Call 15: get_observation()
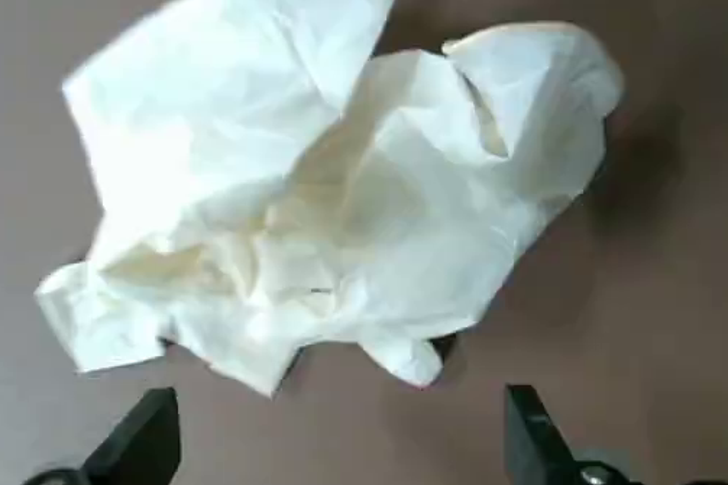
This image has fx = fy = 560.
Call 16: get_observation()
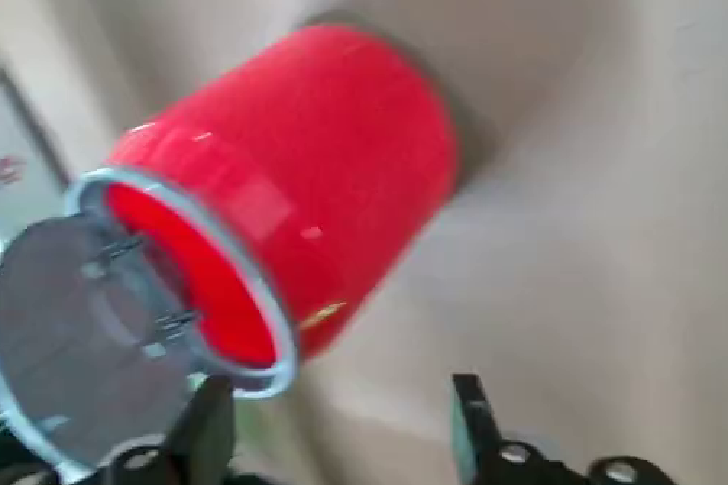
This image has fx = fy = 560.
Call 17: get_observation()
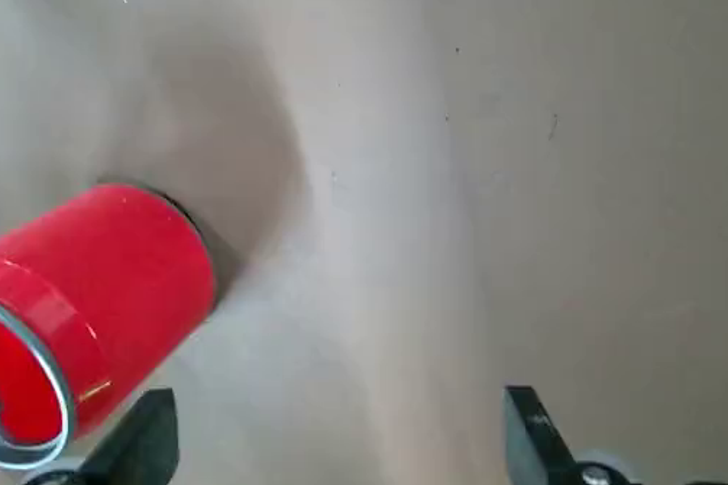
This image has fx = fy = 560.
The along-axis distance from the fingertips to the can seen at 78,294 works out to 26.2 cm.
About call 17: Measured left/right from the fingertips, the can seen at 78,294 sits 21.8 cm left.
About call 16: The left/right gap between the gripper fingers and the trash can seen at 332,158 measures 1.6 cm left.
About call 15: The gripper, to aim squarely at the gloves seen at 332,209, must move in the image up.
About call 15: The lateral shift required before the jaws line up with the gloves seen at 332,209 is 0.6 cm left.
